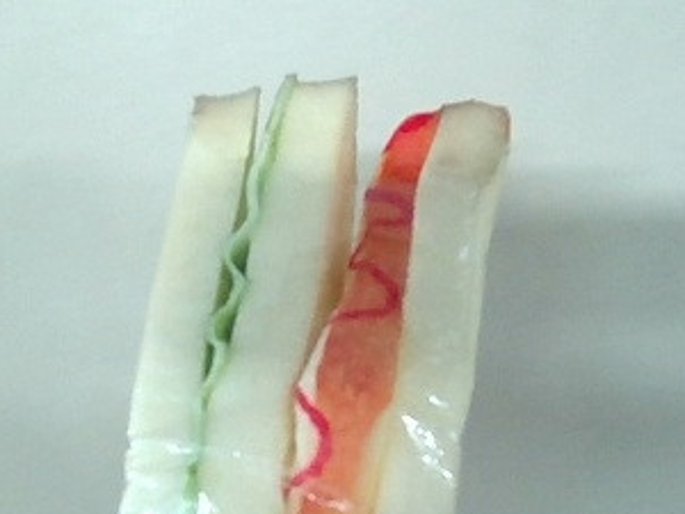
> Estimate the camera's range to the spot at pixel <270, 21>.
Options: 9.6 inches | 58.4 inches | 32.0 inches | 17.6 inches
9.6 inches
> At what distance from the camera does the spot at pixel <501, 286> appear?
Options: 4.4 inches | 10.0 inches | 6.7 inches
10.0 inches
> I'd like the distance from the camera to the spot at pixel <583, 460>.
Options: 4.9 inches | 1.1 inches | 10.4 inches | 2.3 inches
10.4 inches
